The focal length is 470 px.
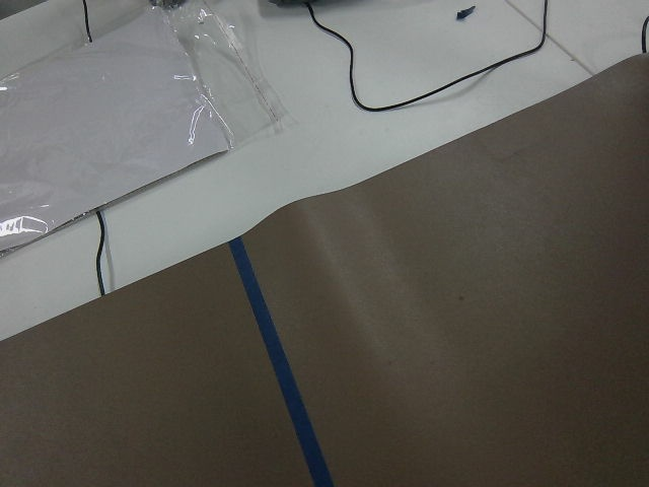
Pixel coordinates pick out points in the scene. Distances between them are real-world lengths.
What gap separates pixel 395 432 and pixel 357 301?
3.27 inches

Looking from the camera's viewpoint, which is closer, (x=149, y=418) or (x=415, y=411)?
(x=415, y=411)

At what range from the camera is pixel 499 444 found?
253 mm

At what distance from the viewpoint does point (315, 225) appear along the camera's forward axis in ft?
1.121

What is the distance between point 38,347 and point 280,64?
433 mm

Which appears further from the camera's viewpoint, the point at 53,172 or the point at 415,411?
the point at 53,172

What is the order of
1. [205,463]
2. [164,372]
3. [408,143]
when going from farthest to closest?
[408,143] → [164,372] → [205,463]

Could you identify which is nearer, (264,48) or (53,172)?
(53,172)

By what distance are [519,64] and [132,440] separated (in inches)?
21.00

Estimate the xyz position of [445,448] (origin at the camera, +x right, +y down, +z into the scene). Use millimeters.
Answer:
(66, 110, 256)

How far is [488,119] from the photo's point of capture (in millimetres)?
505

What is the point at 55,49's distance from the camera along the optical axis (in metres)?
0.682

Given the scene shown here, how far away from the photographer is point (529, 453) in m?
0.249

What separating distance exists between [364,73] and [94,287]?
0.387m

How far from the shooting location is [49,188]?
54.8 cm

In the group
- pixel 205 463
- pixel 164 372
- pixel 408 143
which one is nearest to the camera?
pixel 205 463

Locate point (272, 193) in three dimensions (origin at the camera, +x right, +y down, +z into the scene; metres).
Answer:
(-0.056, -0.056, 0.499)

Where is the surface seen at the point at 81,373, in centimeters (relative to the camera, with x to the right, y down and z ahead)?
(-16.2, 8.5, 31.4)

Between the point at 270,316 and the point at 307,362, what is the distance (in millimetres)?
42

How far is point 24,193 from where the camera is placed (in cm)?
54.9

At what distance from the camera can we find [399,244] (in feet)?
1.063

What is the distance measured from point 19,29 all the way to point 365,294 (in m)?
0.747

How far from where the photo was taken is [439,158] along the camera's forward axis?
355mm
